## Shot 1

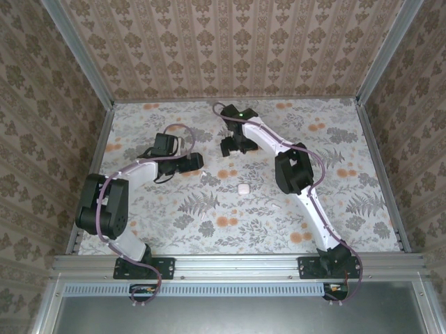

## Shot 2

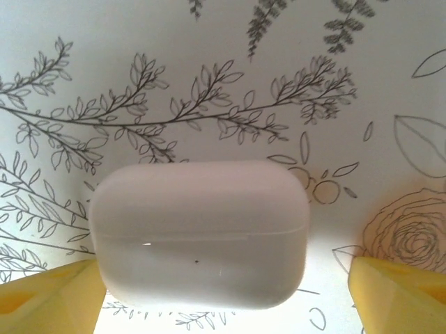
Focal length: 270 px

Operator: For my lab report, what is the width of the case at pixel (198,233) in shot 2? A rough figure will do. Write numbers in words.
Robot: Four centimetres
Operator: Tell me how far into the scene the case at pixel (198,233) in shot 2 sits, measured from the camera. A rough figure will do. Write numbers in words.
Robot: Seven centimetres
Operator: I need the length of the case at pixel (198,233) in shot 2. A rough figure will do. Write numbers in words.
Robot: Six centimetres
